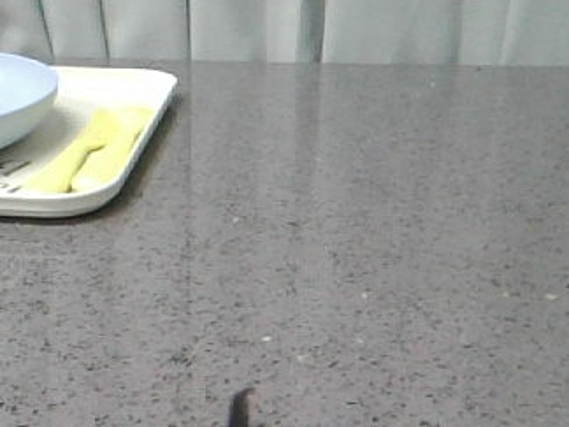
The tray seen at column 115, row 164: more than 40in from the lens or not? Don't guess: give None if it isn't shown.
no
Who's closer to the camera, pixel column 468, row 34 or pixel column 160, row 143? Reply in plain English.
Of pixel column 468, row 34 and pixel column 160, row 143, the camera is closer to pixel column 160, row 143.
